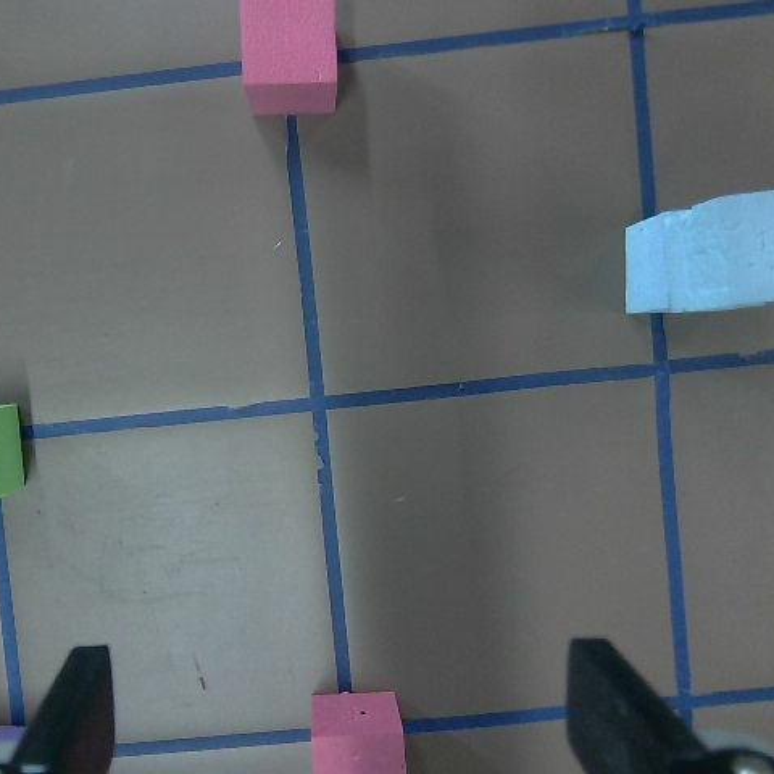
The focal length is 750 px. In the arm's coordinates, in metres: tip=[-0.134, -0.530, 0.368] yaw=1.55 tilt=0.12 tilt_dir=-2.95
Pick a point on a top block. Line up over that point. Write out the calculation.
Top block: at (289, 36)
Where the gripper would land: (313, 474)
Gap right in the image ≈ -0.010 m
Gap up in the image ≈ 0.279 m
Image right, in the arm's axes = (cos(yaw), sin(yaw)) = (cos(1.55), sin(1.55)) = (0.021, 1.000)
Image up, in the arm's axes = (-sin(yaw), cos(yaw)) = (-1.000, 0.021)
Move = gap right × image right + gap up × image up = -0.010 × (0.021, 1.000) + 0.279 × (-1.000, 0.021) = (-0.279, -0.004) m
Goal = tip + move = (-0.134, -0.530) + (-0.279, -0.004) = (-0.413, -0.534) m
Distance to move = √((-0.279)² + (-0.004)²) = 0.279 m
Already lined up (within 0.02 m)? 0.279 ≥ 0.02, so no
